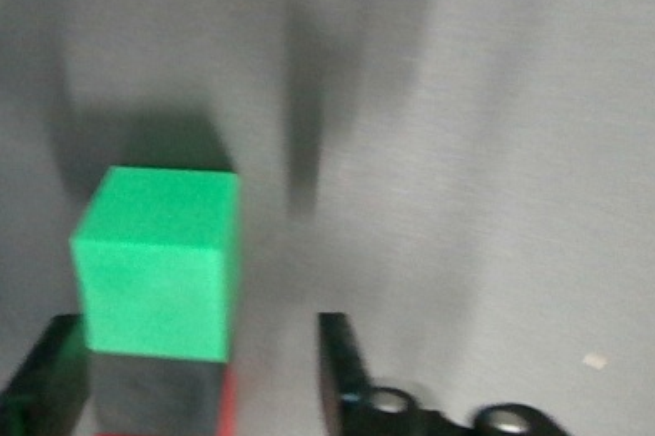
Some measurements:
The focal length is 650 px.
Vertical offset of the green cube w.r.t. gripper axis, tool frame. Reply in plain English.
0.039 m up in the tool frame.
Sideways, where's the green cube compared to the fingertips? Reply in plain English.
0.009 m to the left.
